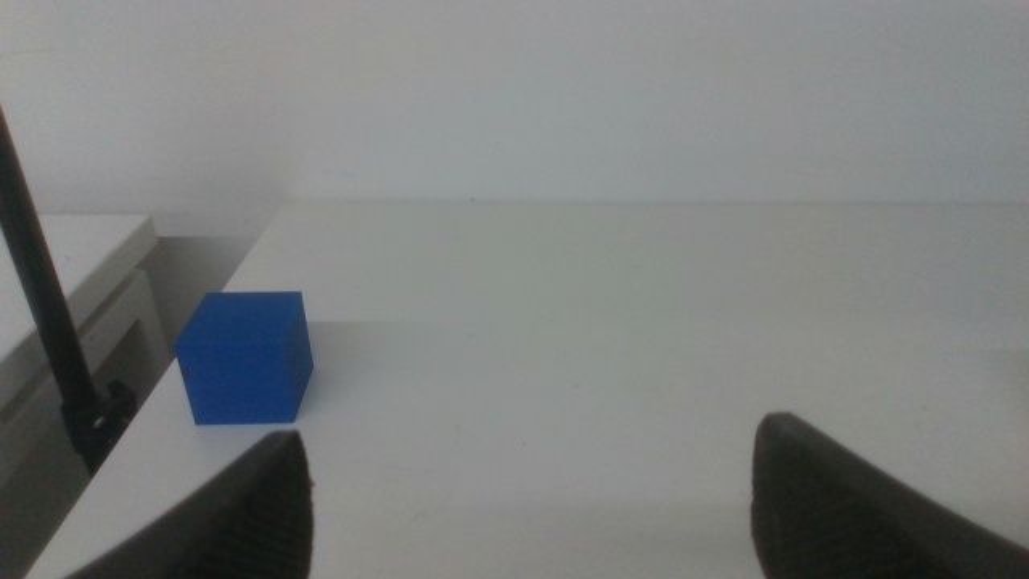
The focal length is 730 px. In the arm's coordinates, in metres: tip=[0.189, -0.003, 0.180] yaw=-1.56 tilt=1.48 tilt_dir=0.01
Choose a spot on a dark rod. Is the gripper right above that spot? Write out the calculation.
Dark rod: at (47, 306)
Going straight down, the gripper lands: below the image
Offset right in the image ≈ -0.284 m
Offset up in the image ≈ 0.302 m
Image right, in the arm's axes = (cos(yaw), sin(yaw)) = (cos(-1.56), sin(-1.56)) = (0.011, -1.000)
Image up, in the arm's axes = (-sin(yaw), cos(yaw)) = (1.000, 0.011)
Move = offset right × image right + offset up × image up = -0.284 × (0.011, -1.000) + 0.302 × (1.000, 0.011) = (0.299, 0.287) m
New position = tip + move = (0.189, -0.003) + (0.299, 0.287) = (0.488, 0.284) m
Length of the move = √(0.299² + 0.287²) = 0.414 m
Lined up (within 0.02 m)? 0.414 ≥ 0.02, so no
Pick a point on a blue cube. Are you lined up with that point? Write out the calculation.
Blue cube: at (243, 357)
Going straight down, the gripper lands: below the image
Offset right in the image ≈ -0.138 m
Offset up in the image ≈ 0.219 m
Image right, in the arm's axes = (cos(yaw), sin(yaw)) = (cos(-1.56), sin(-1.56)) = (0.011, -1.000)
Image up, in the arm's axes = (-sin(yaw), cos(yaw)) = (1.000, 0.011)
Move = offset right × image right + offset up × image up = -0.138 × (0.011, -1.000) + 0.219 × (1.000, 0.011) = (0.217, 0.140) m
New position = tip + move = (0.189, -0.003) + (0.217, 0.140) = (0.406, 0.137) m
Length of the move = √(0.217² + 0.140²) = 0.258 m
Lined up (within 0.02 m)? 0.258 ≥ 0.02, so no
